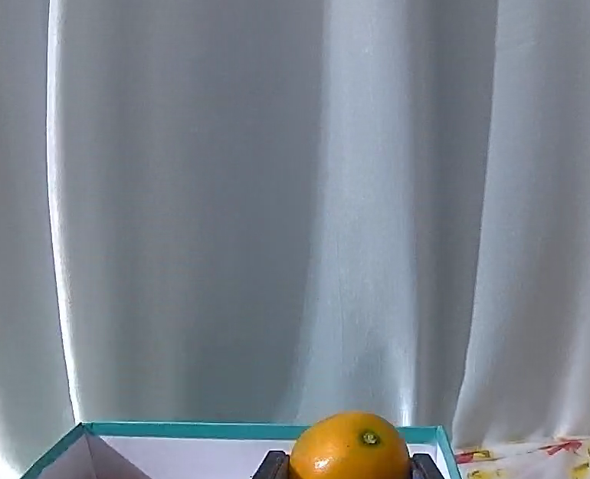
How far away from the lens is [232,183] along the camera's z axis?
44.9cm

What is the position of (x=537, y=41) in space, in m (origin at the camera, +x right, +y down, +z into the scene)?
(0.188, -0.165, 0.412)

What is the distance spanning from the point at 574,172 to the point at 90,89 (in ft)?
1.269

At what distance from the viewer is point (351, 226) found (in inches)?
17.93

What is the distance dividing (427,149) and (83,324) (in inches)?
12.13

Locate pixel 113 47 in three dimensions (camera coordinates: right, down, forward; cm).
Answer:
(-13.9, -14.9, 40.5)

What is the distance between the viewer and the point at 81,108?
0.405 meters

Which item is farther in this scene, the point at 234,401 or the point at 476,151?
the point at 234,401

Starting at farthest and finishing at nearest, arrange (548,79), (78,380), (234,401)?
(234,401) → (78,380) → (548,79)

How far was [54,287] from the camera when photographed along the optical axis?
1.505 feet

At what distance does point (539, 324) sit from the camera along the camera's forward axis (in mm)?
469

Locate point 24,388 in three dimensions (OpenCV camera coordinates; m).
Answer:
(-0.251, 0.127, 0.469)

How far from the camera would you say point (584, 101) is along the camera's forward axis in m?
0.416

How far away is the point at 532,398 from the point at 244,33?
0.412m

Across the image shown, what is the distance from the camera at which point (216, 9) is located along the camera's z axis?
41.7 cm

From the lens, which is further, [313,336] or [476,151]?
[313,336]

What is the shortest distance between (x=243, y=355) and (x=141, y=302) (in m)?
0.100

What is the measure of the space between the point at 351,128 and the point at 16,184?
277 mm

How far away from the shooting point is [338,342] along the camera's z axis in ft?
1.581

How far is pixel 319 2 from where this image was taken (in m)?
0.421

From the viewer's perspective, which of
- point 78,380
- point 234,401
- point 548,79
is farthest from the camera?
point 234,401

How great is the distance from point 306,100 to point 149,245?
167 mm
